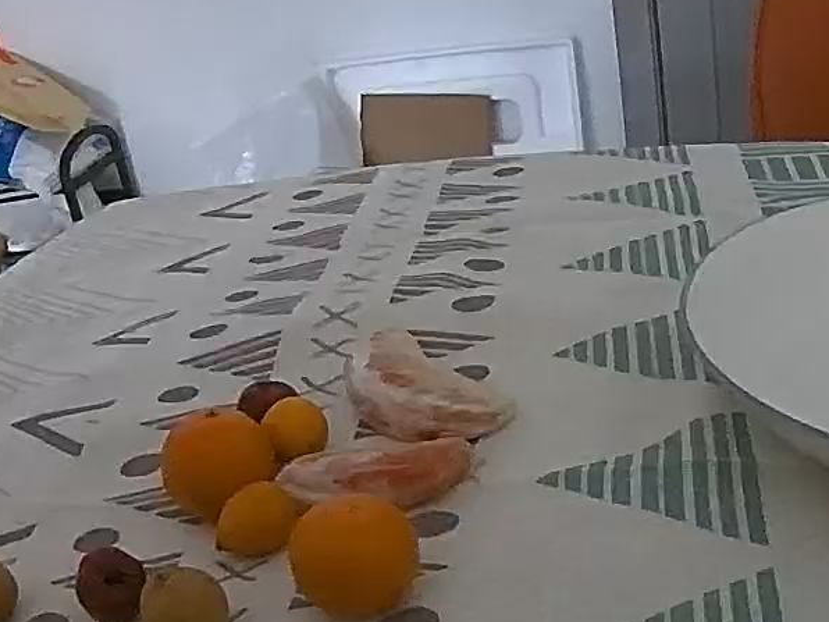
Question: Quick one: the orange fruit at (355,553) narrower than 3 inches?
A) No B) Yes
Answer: B) Yes

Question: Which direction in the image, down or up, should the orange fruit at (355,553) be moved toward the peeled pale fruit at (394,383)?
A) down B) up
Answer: B) up

